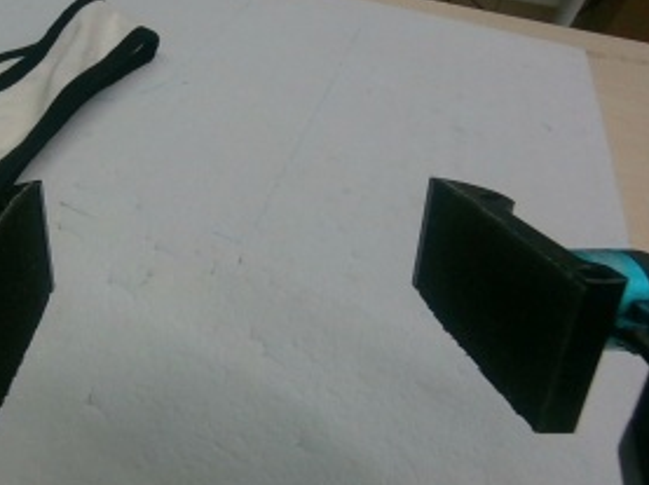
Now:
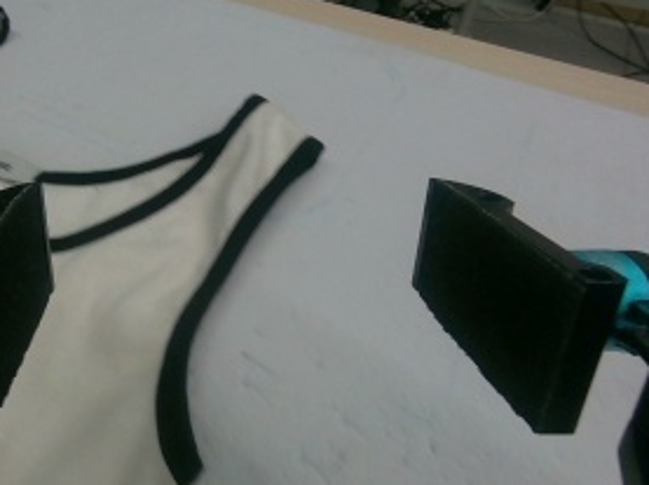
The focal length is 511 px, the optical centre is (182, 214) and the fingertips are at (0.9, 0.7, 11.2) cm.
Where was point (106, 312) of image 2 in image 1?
out of view
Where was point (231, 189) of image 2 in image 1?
[57, 68]
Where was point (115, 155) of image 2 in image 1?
out of view
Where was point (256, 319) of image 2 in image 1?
[76, 175]
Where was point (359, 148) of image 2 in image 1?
[199, 46]
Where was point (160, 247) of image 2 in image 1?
out of view
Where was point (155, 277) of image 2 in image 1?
out of view
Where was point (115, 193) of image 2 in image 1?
out of view
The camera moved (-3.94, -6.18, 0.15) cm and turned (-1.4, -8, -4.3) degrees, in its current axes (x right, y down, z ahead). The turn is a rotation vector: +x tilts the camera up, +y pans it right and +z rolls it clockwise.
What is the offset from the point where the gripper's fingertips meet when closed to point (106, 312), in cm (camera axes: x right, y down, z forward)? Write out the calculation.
Match in image 1: out of view, so can't triangulate
Depth ≈ 19.4 cm
Right of the camera = (x - centre x) × depth / focal length = (106 - 182) × 19.4 / 511 = -2.9 cm
Down from the camera = (y - centre y) × depth / focal length = (312 - 214) × 19.4 / 511 = 3.7 cm
Offset = (right, down, depth) - fingertips = (-2.9, 3.7, 19.4) - (0.9, 0.7, 11.2) = (-3.8, 3.0, 8.2) cm
Between the fingers? no
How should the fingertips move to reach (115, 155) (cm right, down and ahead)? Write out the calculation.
Match in image 1: out of view, so can't triangulate
Depth ≈ 26.4 cm
Right of the camera = (x - centre x) × depth / focal length = (115 - 182) × 26.4 / 511 = -3.5 cm
Down from the camera = (y - centre y) × depth / focal length = (155 - 214) × 26.4 / 511 = -3.0 cm
Offset = (right, down, depth) - fingertips = (-3.5, -3.0, 26.4) - (0.9, 0.7, 11.2) = (-4.4, -3.7, 15.2) cm
Between the fingers? no
